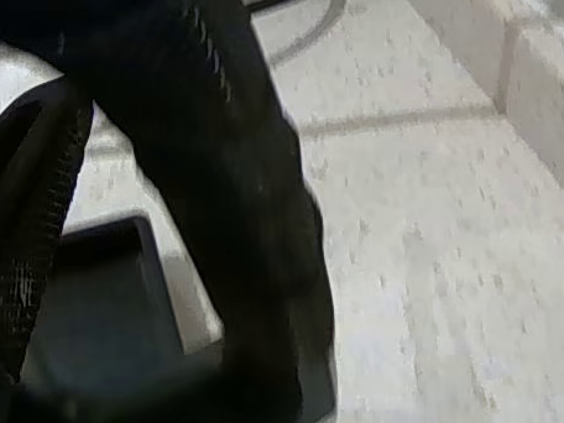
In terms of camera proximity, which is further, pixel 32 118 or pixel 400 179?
pixel 400 179

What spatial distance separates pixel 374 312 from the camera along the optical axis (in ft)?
0.886

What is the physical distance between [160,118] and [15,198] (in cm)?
2.2

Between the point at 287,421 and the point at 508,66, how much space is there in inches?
7.98

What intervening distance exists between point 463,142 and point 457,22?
0.059m

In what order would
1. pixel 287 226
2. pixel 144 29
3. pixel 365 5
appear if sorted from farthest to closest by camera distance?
pixel 365 5 → pixel 287 226 → pixel 144 29

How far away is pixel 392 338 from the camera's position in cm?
26.4

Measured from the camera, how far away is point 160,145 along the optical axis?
0.354 ft

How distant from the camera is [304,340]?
14.6 cm

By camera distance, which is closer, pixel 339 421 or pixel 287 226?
pixel 287 226

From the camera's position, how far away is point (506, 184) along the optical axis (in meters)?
0.302

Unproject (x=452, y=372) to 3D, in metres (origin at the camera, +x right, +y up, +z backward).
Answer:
(0.054, -0.051, -0.254)

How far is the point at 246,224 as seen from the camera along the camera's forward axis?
0.122 meters

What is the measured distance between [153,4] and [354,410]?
0.186 metres

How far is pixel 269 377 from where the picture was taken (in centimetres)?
15.4

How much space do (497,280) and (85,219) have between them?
14.8 cm

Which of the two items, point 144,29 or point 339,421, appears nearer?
point 144,29

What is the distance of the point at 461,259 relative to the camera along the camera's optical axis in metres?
0.282

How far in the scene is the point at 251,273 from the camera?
0.131 m

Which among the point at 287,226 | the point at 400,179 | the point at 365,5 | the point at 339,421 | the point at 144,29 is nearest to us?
the point at 144,29

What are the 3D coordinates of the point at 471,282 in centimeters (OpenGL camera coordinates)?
(6.6, -2.4, -27.5)

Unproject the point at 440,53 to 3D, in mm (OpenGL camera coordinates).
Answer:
(72, 71, -352)

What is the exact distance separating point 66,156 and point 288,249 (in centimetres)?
4.0
